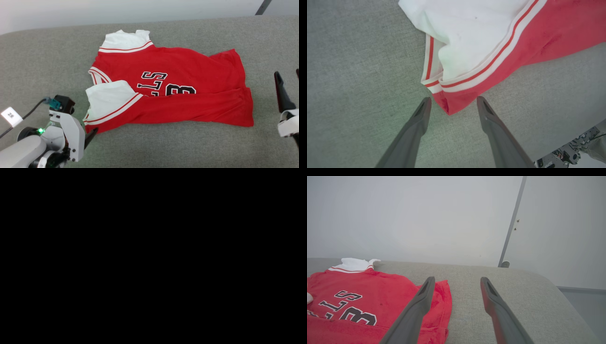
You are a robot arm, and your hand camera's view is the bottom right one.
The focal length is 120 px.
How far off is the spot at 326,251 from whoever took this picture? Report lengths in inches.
The depth is 23.8 in.
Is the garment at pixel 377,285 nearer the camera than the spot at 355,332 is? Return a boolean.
False
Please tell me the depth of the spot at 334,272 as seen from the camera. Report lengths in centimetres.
The camera is 33.8 cm from the spot at 334,272.
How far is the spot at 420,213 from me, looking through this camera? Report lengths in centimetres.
It's about 48.3 cm away.
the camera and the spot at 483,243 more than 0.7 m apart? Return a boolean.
False
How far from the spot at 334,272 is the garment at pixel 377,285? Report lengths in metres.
Around 0.174 m, point to point.
